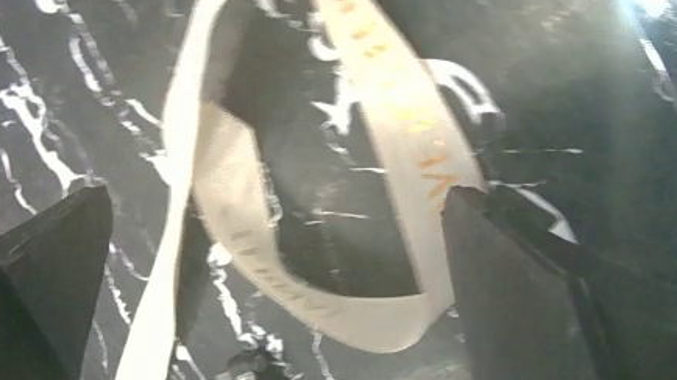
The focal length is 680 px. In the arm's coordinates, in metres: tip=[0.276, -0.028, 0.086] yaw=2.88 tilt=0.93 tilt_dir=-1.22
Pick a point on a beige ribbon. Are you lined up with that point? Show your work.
Beige ribbon: pixel (423, 153)
Where the gripper would land if it went straight down: (395, 144)
Gap right in the image ≈ 0.010 m
Gap up in the image ≈ -0.002 m
Image right, in the arm's axes = (cos(yaw), sin(yaw)) = (cos(2.88), sin(2.88)) = (-0.966, 0.259)
Image up, in the arm's axes = (-sin(yaw), cos(yaw)) = (-0.259, -0.966)
Move = gap right · image right + gap up · image up = 0.010 · (-0.966, 0.259) + (-0.002) · (-0.259, -0.966) = (-0.009, 0.005) m
New position = tip + move = (0.276, -0.028) + (-0.009, 0.005) = (0.267, -0.023) m
Distance to move = √((-0.009)² + 0.005²) = 0.010 m
Lined up (within 0.02 m)? 0.010 < 0.02, so yes
